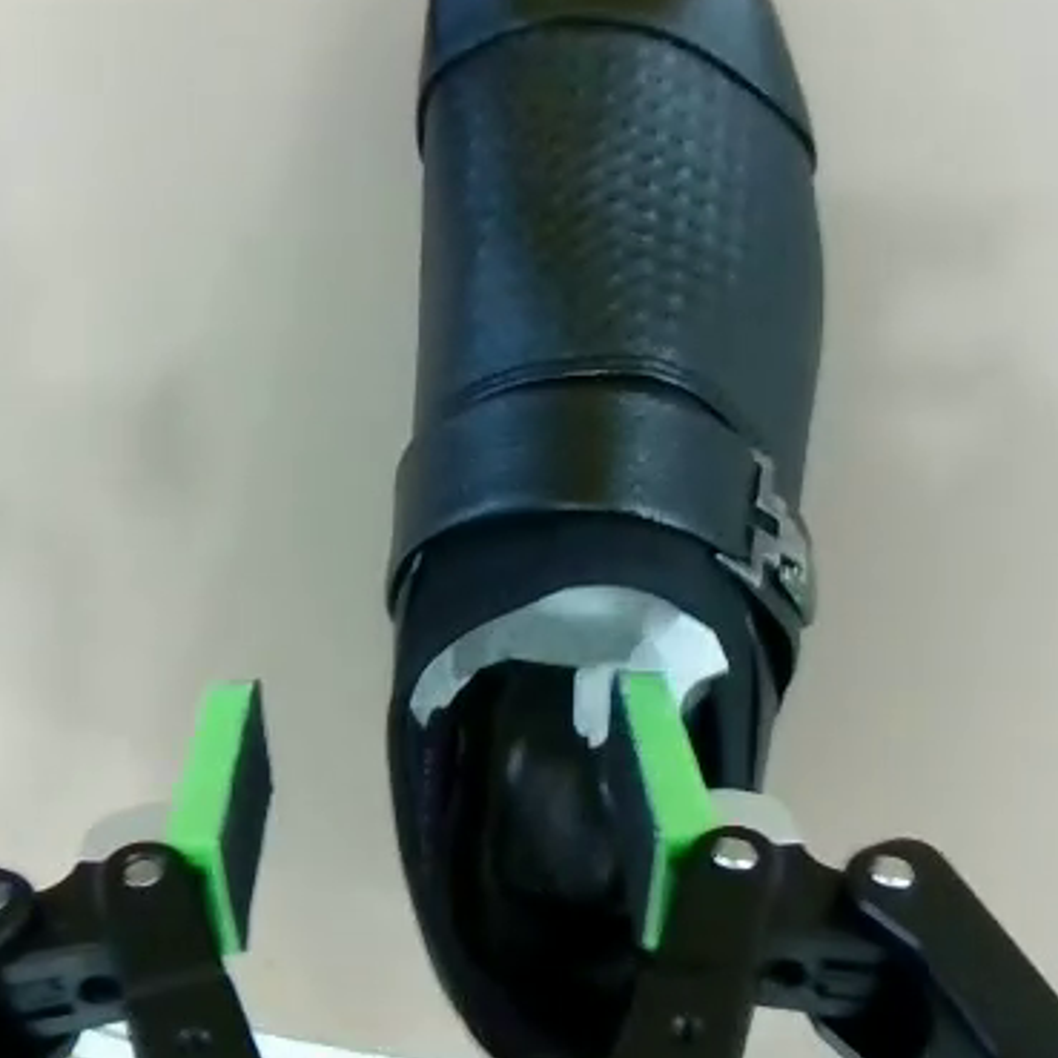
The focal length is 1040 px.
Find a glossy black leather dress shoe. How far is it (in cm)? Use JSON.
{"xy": [617, 308], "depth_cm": 17.3}
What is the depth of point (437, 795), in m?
0.156
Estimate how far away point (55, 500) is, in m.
0.282
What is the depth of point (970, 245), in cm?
21.9
